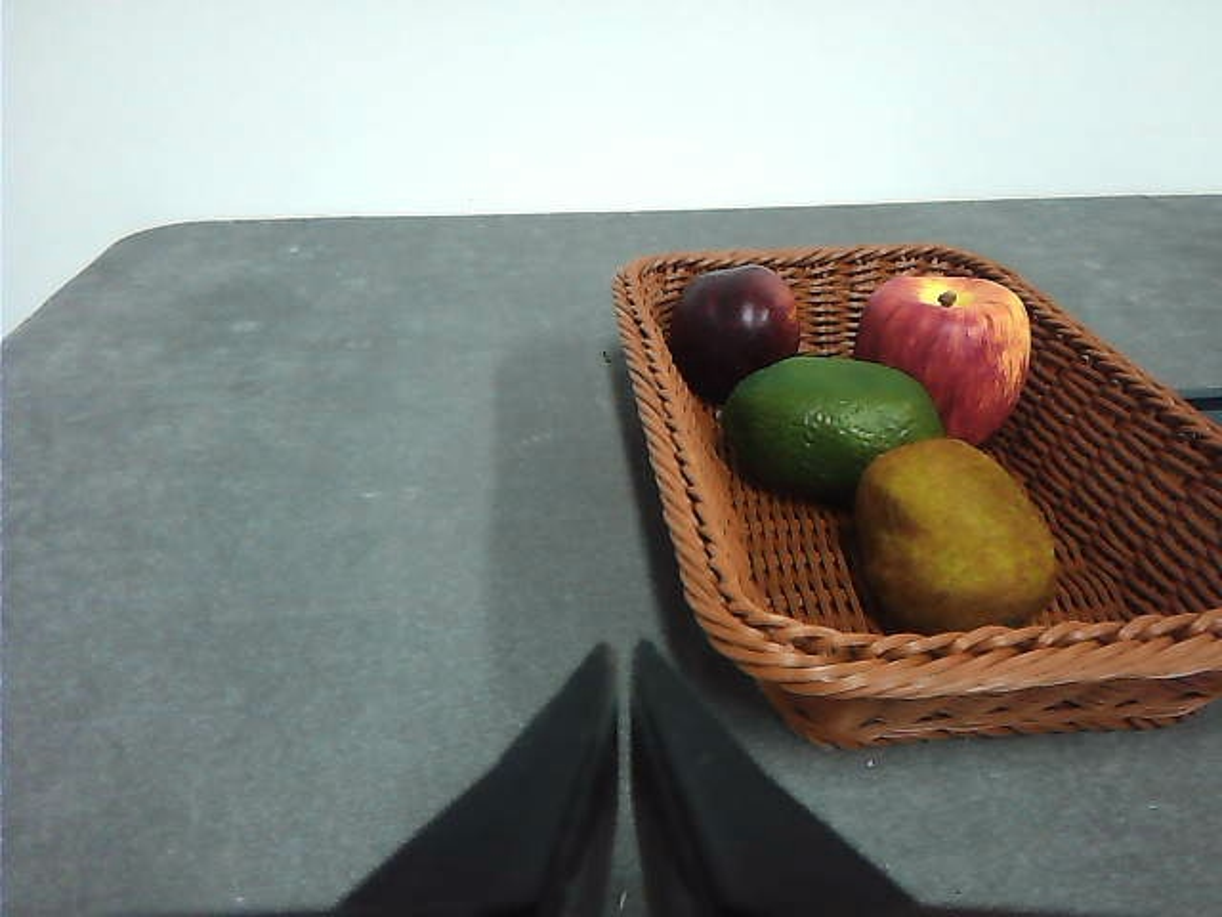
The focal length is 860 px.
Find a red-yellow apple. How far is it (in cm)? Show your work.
Pixel: (948, 346)
Edge pixels: (886, 283), (1018, 396)
Size in the image = √((1018 - 886)² + (396 - 283)²) = 174 px
Physical size ≈ 7.0 cm
Depth = focal length × physical size / size in the image = 860 × 7.0 / 174 = 34.6 cm
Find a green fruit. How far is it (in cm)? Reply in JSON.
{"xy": [825, 419], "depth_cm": 31.5}
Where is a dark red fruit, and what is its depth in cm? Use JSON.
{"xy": [732, 325], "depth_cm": 38.1}
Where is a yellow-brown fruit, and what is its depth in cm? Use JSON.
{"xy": [951, 537], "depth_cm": 26.1}
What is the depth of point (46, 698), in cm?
27.0
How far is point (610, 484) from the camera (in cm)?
37.4
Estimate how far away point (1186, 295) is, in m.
0.571
